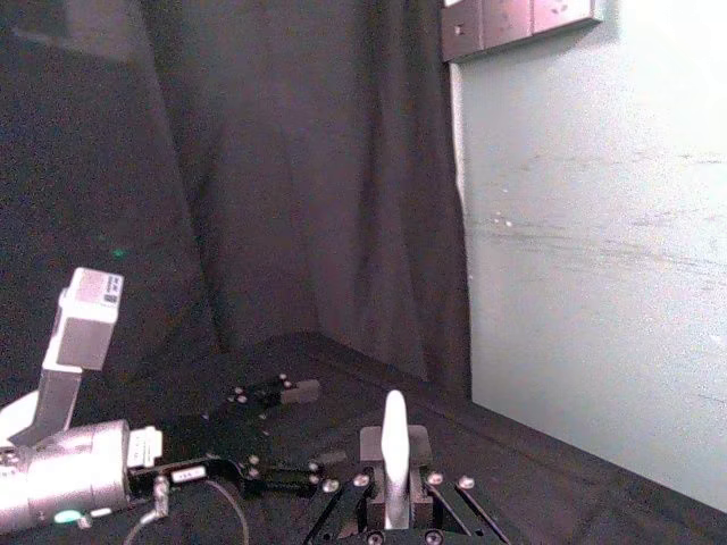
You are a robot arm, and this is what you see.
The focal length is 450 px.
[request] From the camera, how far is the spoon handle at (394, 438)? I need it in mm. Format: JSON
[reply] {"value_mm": 141}
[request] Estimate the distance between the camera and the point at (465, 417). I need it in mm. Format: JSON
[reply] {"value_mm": 531}
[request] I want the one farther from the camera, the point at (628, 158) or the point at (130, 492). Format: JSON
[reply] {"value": "point at (628, 158)"}
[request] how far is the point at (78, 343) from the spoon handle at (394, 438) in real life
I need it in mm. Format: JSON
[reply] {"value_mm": 182}
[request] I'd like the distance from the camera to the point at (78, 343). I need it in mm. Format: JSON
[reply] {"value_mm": 230}
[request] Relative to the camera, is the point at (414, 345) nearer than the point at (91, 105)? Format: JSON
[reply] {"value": false}
